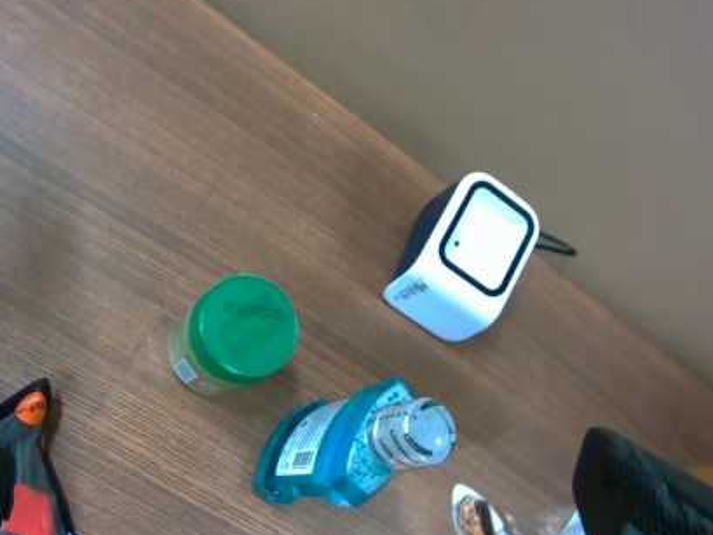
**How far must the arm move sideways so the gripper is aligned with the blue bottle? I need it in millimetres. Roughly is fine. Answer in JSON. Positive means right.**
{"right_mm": 30}

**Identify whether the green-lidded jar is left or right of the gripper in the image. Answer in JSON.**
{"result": "left"}

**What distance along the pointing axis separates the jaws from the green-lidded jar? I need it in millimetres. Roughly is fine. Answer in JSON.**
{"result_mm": 214}

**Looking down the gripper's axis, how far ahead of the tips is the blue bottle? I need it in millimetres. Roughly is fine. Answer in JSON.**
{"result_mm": 154}

